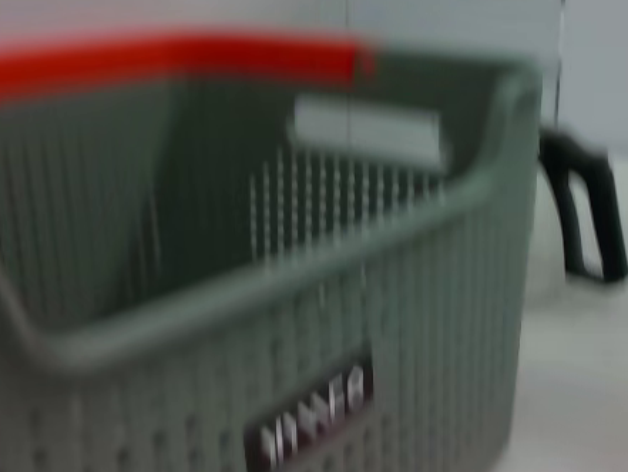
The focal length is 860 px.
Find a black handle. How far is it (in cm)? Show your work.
Position in the image: (563, 157)
Endpoints: (568, 136), (604, 284)
Size in the image = √((604 − 568)² + (284 − 136)²) = 152 px
True size ≈ 10.0 cm
Depth = focal length × true size ÷ size in the image = 860 × 10.0 ÷ 152 = 56.6 cm
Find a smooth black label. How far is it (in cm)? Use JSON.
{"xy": [319, 411], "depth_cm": 27.0}
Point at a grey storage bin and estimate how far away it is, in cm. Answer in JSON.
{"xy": [319, 304], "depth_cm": 26.1}
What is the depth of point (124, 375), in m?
0.209
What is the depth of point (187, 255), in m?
0.527
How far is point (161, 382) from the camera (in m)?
0.219
